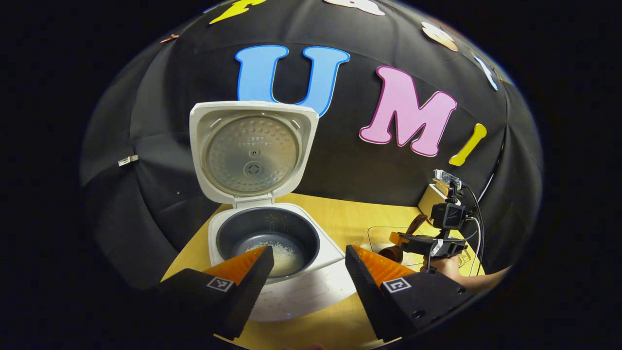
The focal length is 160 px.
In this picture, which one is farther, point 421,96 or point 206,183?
point 421,96

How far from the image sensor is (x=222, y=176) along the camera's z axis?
0.935ft

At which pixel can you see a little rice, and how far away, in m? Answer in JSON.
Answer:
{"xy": [284, 253], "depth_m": 0.348}

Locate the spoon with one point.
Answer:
(391, 253)

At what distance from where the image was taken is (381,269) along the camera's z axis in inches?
3.52

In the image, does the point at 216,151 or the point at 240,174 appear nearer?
the point at 216,151

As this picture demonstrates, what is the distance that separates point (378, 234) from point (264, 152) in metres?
0.51

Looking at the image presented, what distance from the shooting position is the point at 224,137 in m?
0.24

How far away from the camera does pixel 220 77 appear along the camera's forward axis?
1.102 feet

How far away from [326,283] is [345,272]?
0.04m

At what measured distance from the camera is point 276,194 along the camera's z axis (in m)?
0.38

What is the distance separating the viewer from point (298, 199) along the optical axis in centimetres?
68.8

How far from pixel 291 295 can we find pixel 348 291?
75 millimetres

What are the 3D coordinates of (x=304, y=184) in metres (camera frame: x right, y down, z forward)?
(-0.028, 0.024, 0.633)

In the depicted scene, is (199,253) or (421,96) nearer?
(199,253)

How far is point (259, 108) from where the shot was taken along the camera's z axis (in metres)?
0.23

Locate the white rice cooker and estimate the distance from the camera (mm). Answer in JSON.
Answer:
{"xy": [291, 287], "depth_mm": 153}

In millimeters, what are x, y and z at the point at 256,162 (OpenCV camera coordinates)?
(-113, -40, 305)

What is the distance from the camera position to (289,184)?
1.254 ft

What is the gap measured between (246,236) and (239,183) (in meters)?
0.16
